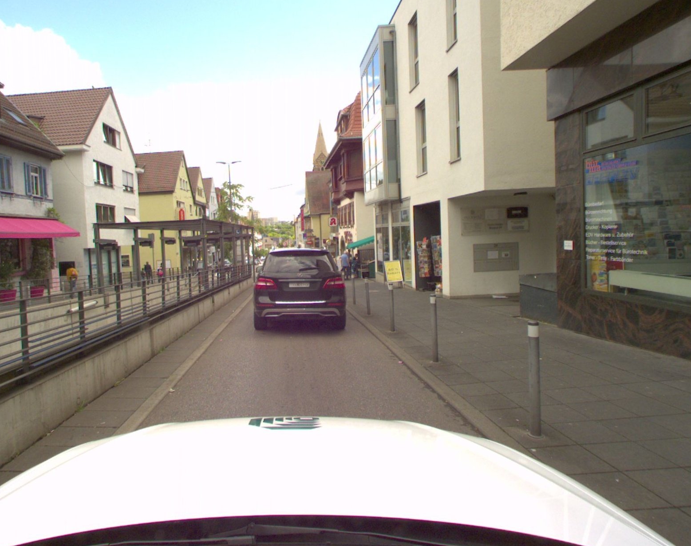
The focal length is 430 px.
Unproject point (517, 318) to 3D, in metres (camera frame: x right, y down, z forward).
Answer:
(3.31, 0.87, 9.31)

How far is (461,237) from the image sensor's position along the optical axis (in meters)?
13.2

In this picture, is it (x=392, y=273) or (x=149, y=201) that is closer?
(x=392, y=273)

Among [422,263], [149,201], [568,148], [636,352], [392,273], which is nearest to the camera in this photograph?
[636,352]

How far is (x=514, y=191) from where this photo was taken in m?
12.1

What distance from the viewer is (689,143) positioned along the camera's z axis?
7110mm

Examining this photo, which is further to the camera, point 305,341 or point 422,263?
point 422,263

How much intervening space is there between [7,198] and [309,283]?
16525mm

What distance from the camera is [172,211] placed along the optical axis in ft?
140

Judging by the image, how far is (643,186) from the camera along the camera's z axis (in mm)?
7473

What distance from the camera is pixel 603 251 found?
7.22 meters

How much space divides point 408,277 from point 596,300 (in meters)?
11.0

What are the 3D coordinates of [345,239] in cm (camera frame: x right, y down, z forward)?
(-23, -251, 3299)

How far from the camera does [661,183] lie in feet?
24.6

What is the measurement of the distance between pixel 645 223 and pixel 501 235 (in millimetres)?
6050

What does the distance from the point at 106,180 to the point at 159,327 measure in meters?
24.5

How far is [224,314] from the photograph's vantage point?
1105 cm

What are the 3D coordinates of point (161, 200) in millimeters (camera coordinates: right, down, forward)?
(-19468, -7452, 42431)

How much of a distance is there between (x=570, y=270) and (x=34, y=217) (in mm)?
21557

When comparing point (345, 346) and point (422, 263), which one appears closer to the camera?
point (345, 346)

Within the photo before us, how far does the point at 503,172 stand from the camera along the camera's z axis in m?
10.8

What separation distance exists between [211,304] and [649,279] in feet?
29.4

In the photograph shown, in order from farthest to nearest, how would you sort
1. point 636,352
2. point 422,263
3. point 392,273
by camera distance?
point 392,273 → point 422,263 → point 636,352
